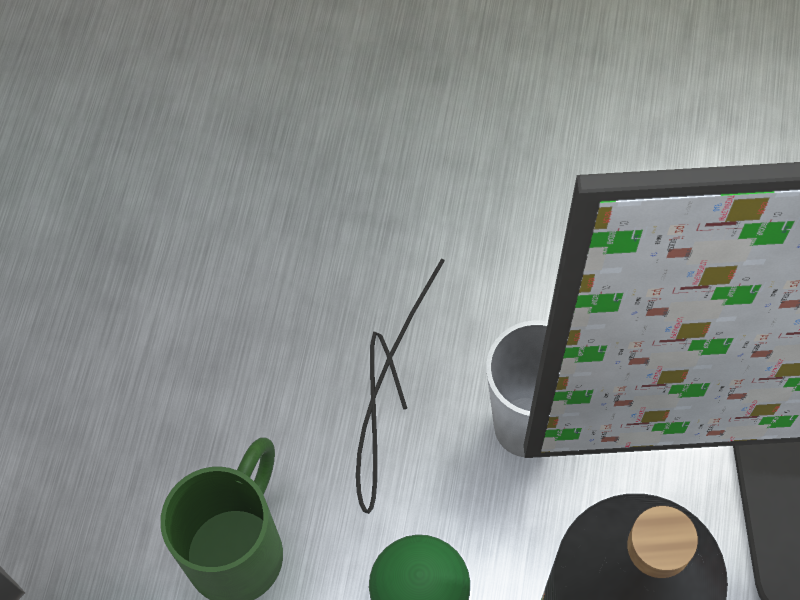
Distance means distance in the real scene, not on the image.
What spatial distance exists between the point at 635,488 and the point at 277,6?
0.488 metres

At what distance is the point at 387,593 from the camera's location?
0.883 m

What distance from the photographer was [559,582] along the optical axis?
0.706 meters

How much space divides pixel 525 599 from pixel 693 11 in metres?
0.501

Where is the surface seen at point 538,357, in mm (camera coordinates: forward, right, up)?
(935, 93, -39)

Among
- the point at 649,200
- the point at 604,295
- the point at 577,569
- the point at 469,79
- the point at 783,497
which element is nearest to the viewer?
the point at 649,200

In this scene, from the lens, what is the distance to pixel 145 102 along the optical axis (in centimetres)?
110.5

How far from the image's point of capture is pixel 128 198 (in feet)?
3.510

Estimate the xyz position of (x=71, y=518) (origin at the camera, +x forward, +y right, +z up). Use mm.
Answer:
(967, -229, -152)

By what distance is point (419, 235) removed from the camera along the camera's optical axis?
1.052 meters

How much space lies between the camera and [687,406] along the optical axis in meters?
0.762

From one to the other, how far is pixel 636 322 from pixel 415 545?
0.303 metres

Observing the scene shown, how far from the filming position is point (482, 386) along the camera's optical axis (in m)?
1.001

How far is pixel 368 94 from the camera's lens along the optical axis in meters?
1.104

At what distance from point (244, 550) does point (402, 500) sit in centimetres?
11.4

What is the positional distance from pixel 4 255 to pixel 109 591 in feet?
0.901

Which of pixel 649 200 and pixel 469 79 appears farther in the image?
pixel 469 79

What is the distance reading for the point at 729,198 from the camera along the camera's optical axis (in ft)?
1.772

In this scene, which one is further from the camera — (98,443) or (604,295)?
(98,443)

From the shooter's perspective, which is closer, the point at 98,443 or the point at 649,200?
the point at 649,200

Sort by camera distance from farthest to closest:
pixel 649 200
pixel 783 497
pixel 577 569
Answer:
1. pixel 783 497
2. pixel 577 569
3. pixel 649 200

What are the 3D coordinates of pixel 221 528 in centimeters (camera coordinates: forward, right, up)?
(95.8, -12.3, -15.8)

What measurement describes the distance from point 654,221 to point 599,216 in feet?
0.078
